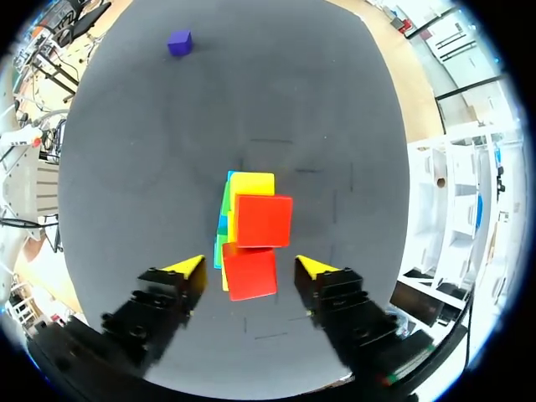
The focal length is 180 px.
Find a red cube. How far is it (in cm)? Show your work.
Pixel: (263, 217)
Opposite edges: (235, 221), (290, 221)
Size in the image = 290 − 235 = 55 px
True size ≈ 3.0 cm
Distance = focal length × true size / size in the image = 180 × 3.0 / 55 = 9.8 cm
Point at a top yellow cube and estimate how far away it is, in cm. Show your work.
Pixel: (248, 183)
Opposite edges: (230, 191), (274, 191)
Size in the image = 274 − 230 = 44 px
True size ≈ 3.1 cm
Distance = focal length × true size / size in the image = 180 × 3.1 / 44 = 12.7 cm
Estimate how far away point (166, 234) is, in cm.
19.5
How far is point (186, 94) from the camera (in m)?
0.19
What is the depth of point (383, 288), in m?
0.26
